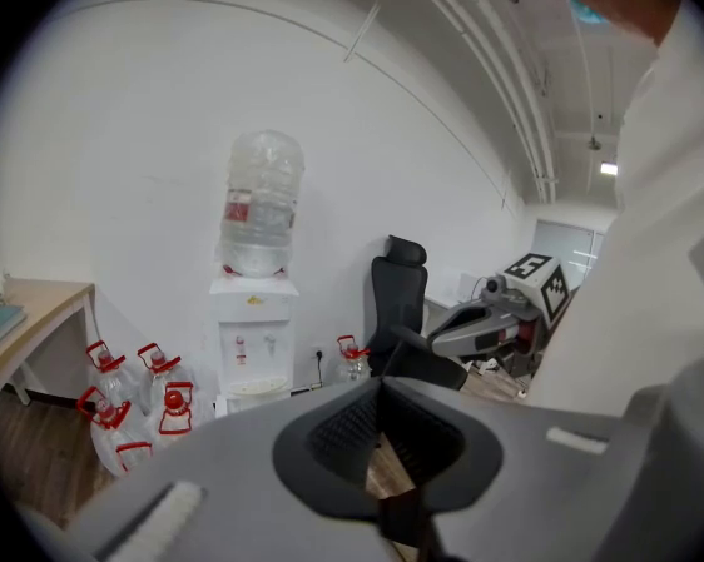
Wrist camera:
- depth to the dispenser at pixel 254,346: 25.7 inches
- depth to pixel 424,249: 48.9 inches
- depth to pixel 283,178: 22.8 inches
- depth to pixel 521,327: 6.5 inches
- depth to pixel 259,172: 20.8 inches
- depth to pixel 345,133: 34.0 inches
